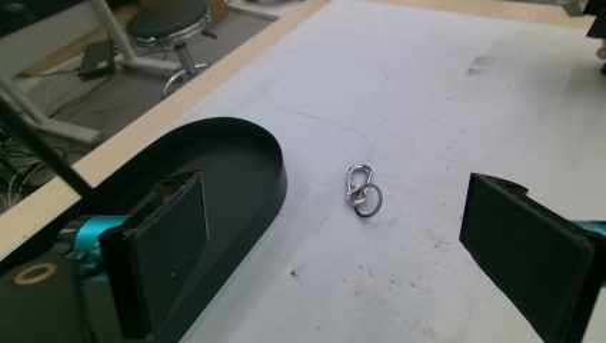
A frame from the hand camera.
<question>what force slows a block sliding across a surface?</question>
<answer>friction</answer>
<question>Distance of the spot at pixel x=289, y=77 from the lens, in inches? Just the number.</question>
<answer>16.8</answer>
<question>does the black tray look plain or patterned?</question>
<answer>plain</answer>
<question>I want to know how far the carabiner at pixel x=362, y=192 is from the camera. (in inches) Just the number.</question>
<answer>11.2</answer>
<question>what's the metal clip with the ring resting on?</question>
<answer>the white tabletop</answer>
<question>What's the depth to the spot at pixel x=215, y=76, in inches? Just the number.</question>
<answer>18.7</answer>
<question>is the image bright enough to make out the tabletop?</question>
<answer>yes, well lit</answer>
